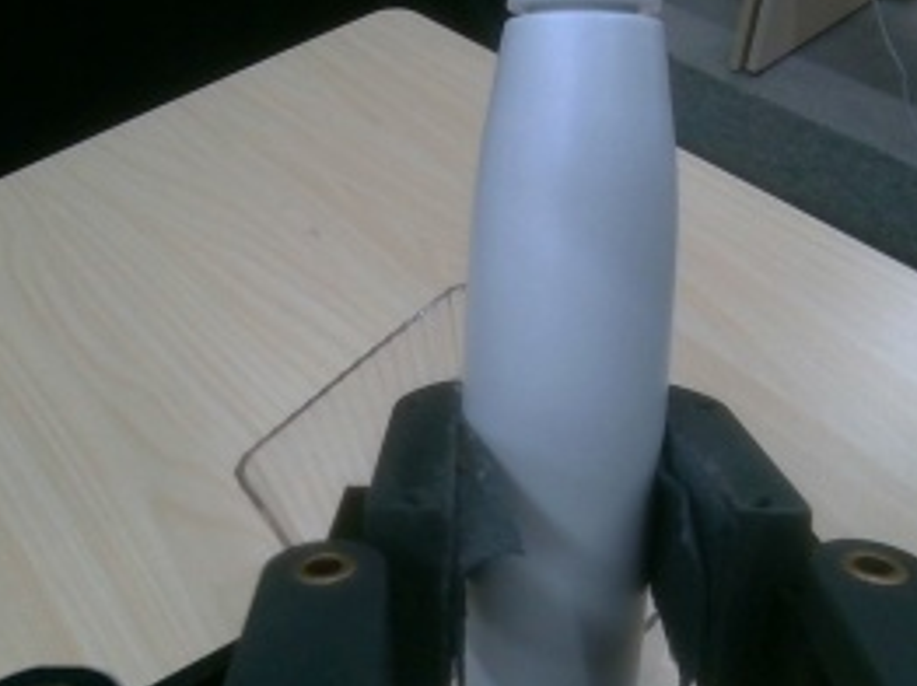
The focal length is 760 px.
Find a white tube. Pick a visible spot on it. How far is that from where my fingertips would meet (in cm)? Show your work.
Where the fingertips would meet: pixel (541, 450), depth ≈ 11.2 cm
White tube: pixel (579, 204), depth ≈ 8.1 cm
Ahead = object depth - fingertip depth = 8.1 - 11.2 = -3.1 cm
Right of the fingertips ≈ 0.2 cm
Down from the fingertips ≈ -2.8 cm
Distance = sqrt(ahead^2 + right^2 + down^2) = sqrt((-3.1)^2 + 0.2^2 + (-2.8)^2) = 4.2 cm
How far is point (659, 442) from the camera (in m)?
0.092
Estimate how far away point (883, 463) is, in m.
0.325
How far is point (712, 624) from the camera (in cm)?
7.6
